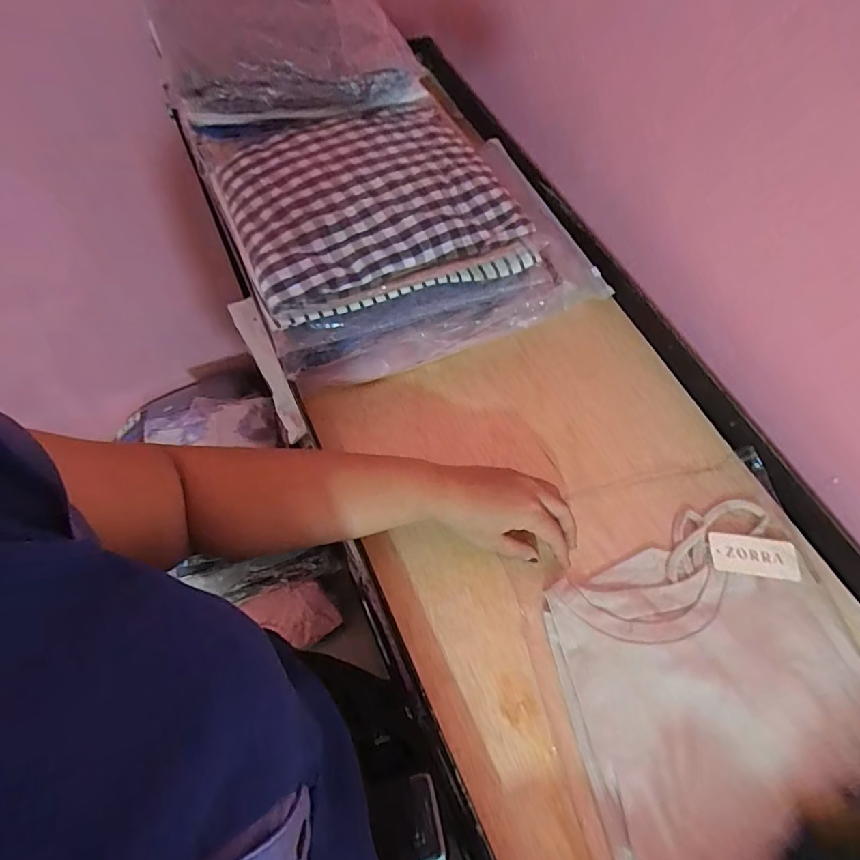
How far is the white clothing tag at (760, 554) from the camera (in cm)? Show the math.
Opposite edges: (709, 549), (799, 563)
Physical size: about 8.4 cm
Size in pixels = sqrt((799 - 709)^2 + (563 - 549)^2) = 91 px
Focal length: about 500 px
Distance from the camera = focal length * physical size / size in pixels = 500 * 8.4 / 91 = 46.2 cm
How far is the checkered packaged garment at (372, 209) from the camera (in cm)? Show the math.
Opposite edges: (241, 245), (485, 162)
Physical size: about 25.4 cm
Size in pixels = sqrt((485 - 241)^2 + (245 - 162)^2) = 258 px
Distance from the camera = focal length * physical size / size in pixels = 500 * 25.4 / 258 = 49.2 cm
